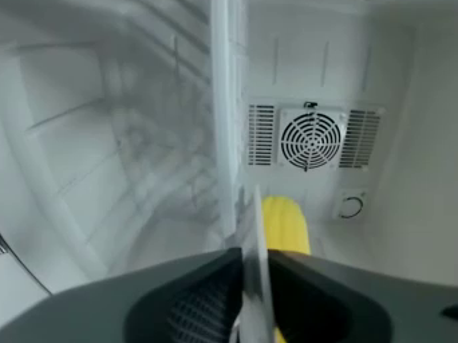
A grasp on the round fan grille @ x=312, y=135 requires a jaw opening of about 8.0 centimeters.
